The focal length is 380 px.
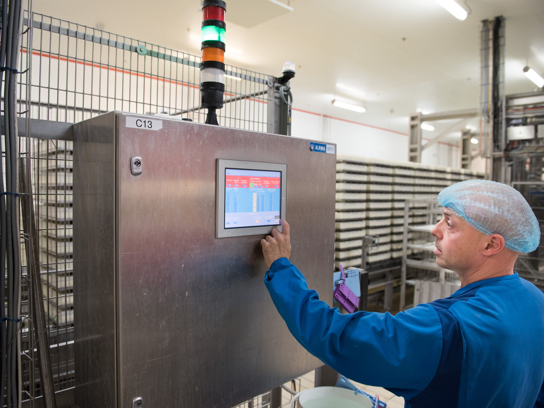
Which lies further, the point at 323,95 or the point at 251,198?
the point at 323,95

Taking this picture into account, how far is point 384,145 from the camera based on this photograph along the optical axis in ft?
53.1

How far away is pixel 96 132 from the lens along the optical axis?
122 centimetres

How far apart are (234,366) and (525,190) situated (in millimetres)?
6191

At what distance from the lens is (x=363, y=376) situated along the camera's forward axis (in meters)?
1.12

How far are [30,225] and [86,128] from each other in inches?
15.0

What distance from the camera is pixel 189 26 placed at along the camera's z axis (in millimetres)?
5902

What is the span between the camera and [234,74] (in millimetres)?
1928

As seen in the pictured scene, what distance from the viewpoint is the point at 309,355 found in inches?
70.8

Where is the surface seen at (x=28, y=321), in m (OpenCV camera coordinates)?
(-0.84, 0.40, 1.30)

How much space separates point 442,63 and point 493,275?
7.76 metres

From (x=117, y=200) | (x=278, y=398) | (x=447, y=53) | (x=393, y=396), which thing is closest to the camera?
(x=117, y=200)

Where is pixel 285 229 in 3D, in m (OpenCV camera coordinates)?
(0.05, 0.10, 1.55)

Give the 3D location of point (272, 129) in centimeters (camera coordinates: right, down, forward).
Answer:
(0, -41, 209)

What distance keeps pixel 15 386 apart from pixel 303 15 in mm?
5647

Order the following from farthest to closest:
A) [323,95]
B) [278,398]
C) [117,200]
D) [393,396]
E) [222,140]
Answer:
[323,95] → [393,396] → [278,398] → [222,140] → [117,200]

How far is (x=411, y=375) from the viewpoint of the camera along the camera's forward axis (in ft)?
3.48

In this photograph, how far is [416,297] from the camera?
505cm

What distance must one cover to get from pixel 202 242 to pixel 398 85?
9.35 meters

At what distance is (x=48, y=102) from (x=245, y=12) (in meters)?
3.54

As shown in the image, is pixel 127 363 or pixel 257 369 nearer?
pixel 127 363

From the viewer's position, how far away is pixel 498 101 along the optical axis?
589 cm

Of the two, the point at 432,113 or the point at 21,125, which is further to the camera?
the point at 432,113
